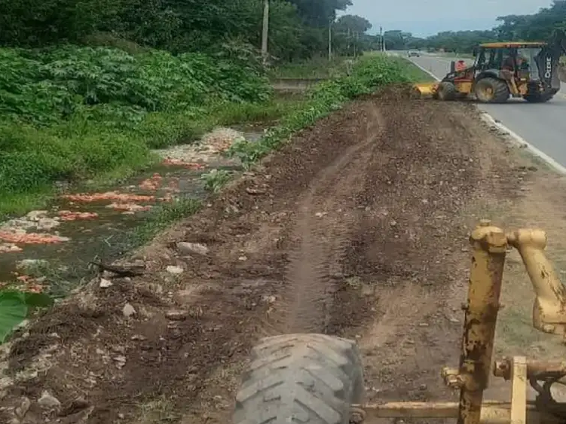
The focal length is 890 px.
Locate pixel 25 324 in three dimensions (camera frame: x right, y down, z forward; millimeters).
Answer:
(-2080, 906, 7169)

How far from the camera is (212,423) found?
5.25 meters

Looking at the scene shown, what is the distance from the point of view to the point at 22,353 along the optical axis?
20.9 ft

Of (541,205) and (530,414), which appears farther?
(541,205)

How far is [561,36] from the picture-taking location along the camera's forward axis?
2709 cm

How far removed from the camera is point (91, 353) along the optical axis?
6.33m

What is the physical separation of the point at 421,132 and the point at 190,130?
233 inches

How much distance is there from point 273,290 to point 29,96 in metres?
14.0

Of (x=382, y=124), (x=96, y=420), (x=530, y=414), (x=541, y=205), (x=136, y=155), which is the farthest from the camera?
(x=382, y=124)

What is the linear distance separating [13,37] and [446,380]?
28.8 meters

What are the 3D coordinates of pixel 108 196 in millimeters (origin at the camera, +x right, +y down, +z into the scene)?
(-2764, -250, 14051)

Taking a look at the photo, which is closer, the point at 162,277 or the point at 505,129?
the point at 162,277

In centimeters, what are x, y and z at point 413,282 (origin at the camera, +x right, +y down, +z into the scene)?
(118, 64, 805)

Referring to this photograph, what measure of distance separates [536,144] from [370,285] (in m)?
10.4

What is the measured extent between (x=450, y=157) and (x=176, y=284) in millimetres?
8642

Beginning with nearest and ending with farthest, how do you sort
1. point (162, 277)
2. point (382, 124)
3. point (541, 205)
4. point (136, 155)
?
point (162, 277)
point (541, 205)
point (136, 155)
point (382, 124)

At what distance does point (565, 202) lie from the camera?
1158cm

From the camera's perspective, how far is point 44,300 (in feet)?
20.5

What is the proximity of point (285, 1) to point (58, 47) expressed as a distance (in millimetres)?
36117

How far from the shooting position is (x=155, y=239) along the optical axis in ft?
32.8

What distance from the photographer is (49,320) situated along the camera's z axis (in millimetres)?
6948

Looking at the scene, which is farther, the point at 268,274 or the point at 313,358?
the point at 268,274

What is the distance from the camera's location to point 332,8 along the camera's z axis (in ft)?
253
